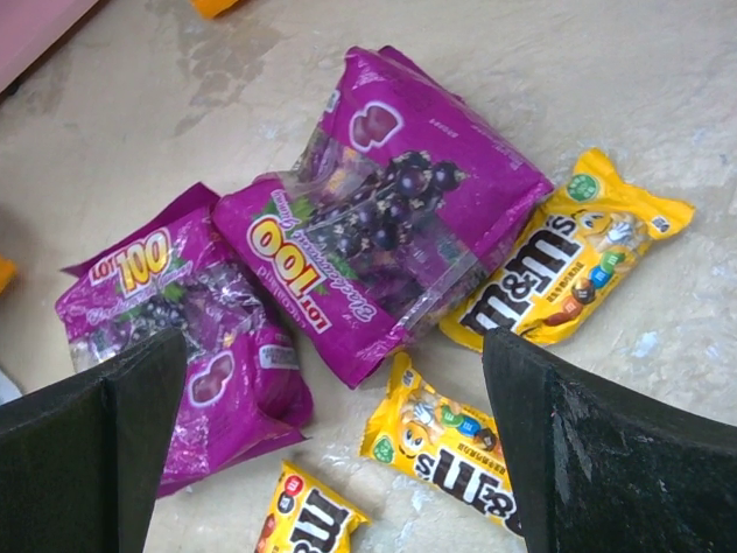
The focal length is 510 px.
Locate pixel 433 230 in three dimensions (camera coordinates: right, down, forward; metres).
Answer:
(0.030, -0.021, 0.240)

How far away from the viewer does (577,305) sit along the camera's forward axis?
0.871ft

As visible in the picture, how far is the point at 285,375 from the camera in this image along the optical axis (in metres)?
0.29

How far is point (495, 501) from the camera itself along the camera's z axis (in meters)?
0.25

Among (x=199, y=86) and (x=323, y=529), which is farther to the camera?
(x=199, y=86)

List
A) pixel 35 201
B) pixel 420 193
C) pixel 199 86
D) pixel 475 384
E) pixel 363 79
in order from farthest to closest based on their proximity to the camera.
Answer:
pixel 35 201
pixel 199 86
pixel 475 384
pixel 363 79
pixel 420 193

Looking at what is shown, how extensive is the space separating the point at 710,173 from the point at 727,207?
0.02 meters

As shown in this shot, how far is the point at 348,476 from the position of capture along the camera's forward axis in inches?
12.03

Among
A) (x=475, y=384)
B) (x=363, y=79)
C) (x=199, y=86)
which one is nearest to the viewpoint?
(x=363, y=79)

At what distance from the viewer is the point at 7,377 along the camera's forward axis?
1.342 feet

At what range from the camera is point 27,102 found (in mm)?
472

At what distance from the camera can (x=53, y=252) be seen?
0.42m

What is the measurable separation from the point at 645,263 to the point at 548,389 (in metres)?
0.21

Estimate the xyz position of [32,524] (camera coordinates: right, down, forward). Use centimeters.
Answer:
(-5.0, 3.7, 7.1)

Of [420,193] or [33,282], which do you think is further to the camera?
[33,282]

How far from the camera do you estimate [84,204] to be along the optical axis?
42.1cm

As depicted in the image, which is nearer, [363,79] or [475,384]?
[363,79]

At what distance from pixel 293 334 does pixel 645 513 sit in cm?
27.7

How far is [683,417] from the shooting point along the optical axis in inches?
3.32

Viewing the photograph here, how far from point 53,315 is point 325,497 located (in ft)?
0.94

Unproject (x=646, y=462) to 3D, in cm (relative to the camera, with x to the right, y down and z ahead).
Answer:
(3.9, 2.6, 7.3)

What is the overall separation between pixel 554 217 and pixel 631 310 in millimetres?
64

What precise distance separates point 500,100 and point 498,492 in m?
0.23
